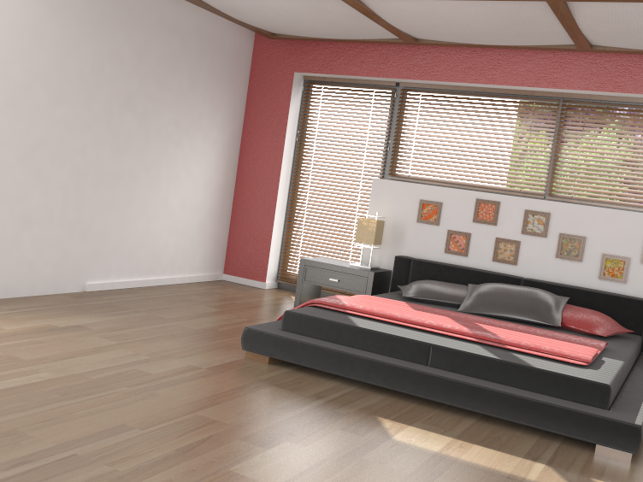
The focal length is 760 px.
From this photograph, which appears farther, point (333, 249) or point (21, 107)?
point (333, 249)

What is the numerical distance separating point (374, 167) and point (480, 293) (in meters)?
1.97

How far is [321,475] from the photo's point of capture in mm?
2846

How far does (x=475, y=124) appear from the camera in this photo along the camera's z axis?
6.60 meters

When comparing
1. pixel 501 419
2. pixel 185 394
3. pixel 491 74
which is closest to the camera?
pixel 185 394

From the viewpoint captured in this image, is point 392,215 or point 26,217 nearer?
point 26,217

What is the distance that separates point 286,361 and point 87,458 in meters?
1.77

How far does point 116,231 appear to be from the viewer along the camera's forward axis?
20.0ft

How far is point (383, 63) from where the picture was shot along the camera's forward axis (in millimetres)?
6798

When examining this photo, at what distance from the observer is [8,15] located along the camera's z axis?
4859mm

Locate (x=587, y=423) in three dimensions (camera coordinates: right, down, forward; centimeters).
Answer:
(125, 86, 360)

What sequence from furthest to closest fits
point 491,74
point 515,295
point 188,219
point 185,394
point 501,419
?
1. point 188,219
2. point 491,74
3. point 515,295
4. point 501,419
5. point 185,394

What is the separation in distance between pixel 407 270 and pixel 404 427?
2906 mm

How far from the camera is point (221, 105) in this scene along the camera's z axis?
710 cm

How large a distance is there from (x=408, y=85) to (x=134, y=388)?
4.24 meters

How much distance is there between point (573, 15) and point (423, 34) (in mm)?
1373

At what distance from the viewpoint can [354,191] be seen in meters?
7.14

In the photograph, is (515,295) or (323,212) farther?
(323,212)

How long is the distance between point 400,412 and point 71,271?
3.04 metres

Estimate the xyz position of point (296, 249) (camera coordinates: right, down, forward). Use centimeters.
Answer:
(-25, 9, 739)

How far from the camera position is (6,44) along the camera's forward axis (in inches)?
192

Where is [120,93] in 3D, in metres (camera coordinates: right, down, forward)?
(-1.57, -1.15, 5.87)

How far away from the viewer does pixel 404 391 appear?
4.02 metres
